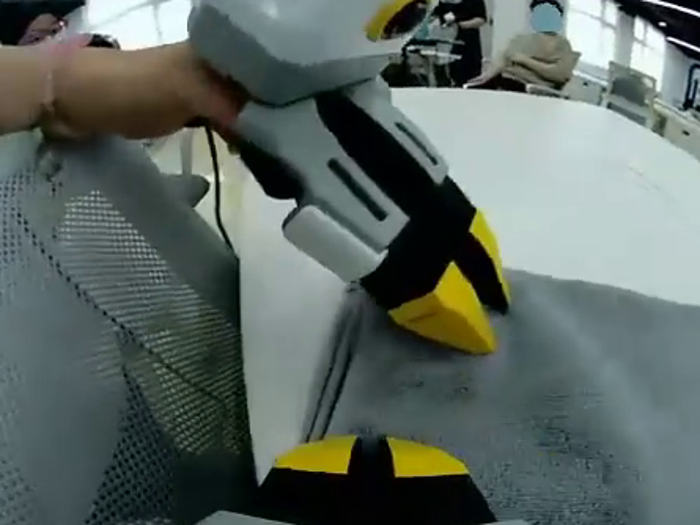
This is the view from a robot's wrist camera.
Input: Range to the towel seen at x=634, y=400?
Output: 9.2 centimeters.
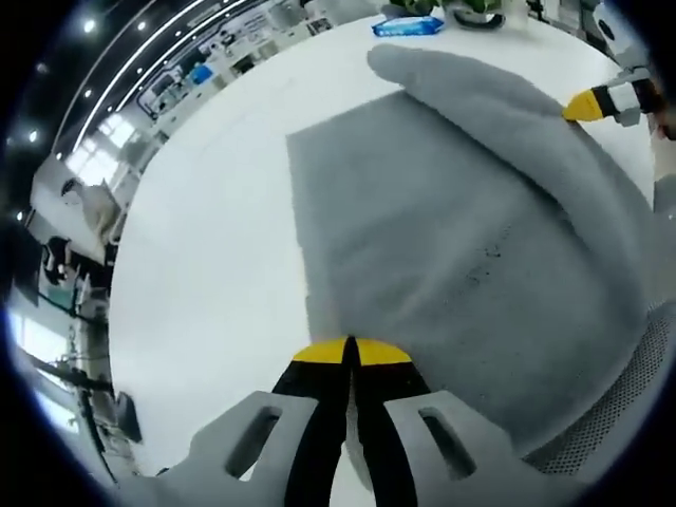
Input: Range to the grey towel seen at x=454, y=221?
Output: 13.4 centimeters.
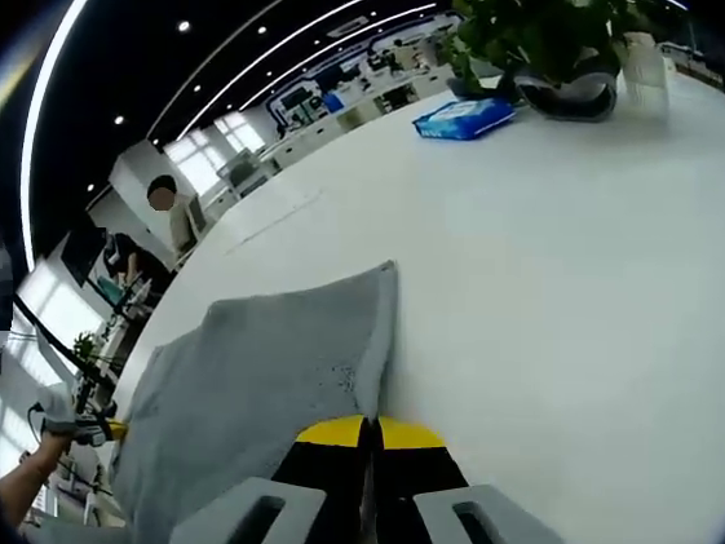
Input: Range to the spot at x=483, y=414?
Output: 11.4 centimeters.
